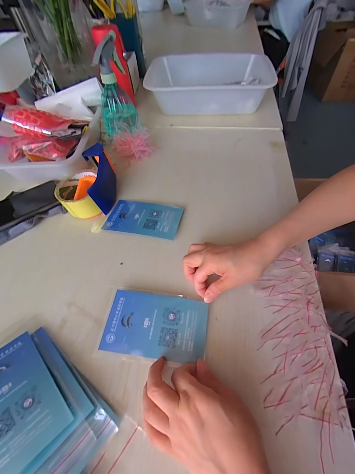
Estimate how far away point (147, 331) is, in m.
0.285
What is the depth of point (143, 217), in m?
0.385
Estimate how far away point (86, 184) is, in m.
0.382
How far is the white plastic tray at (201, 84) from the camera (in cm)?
60.0
